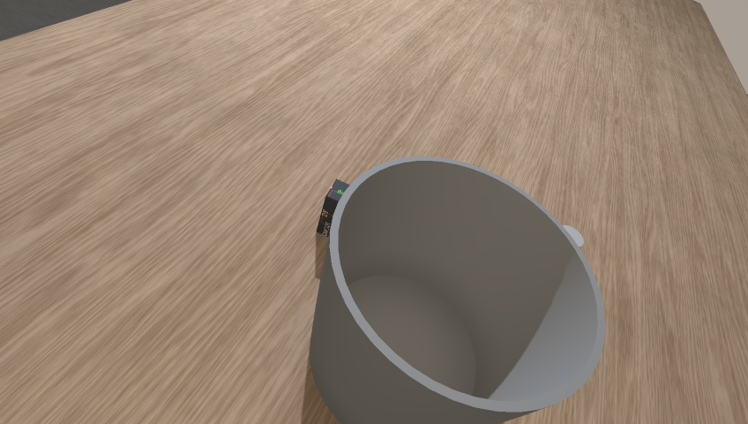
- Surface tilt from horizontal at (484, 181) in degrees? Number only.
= 87
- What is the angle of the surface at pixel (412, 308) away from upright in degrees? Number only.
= 90
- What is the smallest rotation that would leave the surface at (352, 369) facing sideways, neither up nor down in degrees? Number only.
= 4
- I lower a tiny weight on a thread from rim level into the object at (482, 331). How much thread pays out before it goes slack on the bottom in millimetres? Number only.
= 119
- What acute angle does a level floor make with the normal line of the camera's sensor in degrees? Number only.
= 47
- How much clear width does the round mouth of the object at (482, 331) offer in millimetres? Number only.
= 137
